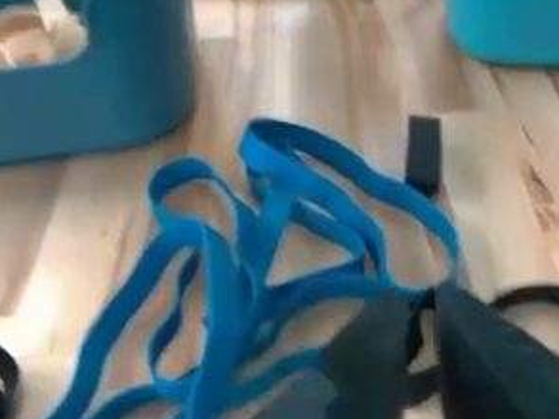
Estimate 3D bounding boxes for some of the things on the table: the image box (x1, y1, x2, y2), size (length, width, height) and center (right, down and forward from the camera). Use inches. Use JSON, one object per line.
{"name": "black strap", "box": [404, 116, 443, 196], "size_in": [1.9, 0.7, 0.7], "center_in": [3.2, -1.1, 13.6]}

